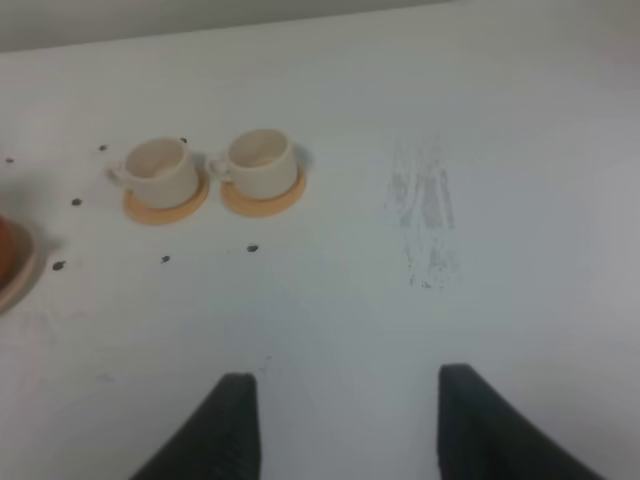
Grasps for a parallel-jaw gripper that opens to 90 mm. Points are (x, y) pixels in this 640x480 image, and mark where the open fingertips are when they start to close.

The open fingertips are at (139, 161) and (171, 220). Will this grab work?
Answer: Yes

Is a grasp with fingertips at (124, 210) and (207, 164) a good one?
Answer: Yes

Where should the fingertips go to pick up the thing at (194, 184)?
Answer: [[126, 208], [197, 158]]

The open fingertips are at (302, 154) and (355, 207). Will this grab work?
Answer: No

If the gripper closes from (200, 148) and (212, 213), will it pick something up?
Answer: No

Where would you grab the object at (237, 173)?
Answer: [[227, 197], [308, 163]]

